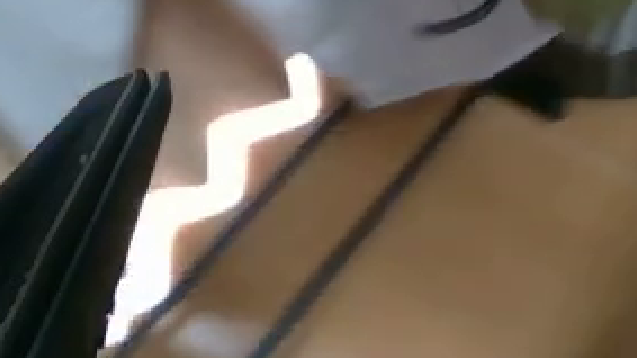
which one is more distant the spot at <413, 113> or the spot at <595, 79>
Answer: The spot at <413, 113> is farther.
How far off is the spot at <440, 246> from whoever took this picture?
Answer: 39.0 inches from the camera.
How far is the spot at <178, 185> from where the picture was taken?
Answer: The depth is 41.2 inches.
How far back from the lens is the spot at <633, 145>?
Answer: The camera is 38.3 inches from the spot at <633, 145>.
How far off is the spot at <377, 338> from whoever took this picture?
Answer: Somewhere near 37.3 inches.
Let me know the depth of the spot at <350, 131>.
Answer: Depth: 44.2 inches.
